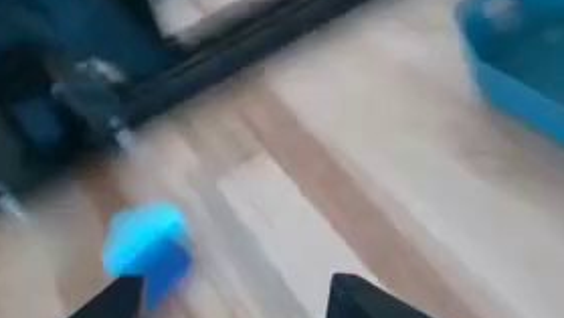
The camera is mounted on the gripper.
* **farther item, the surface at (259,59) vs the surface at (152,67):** the surface at (259,59)
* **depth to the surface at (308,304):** 38 cm
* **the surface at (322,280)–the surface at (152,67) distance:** 17 cm
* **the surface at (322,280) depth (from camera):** 39 cm
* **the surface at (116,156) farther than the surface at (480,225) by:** 14 cm
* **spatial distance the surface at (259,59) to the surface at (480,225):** 26 cm
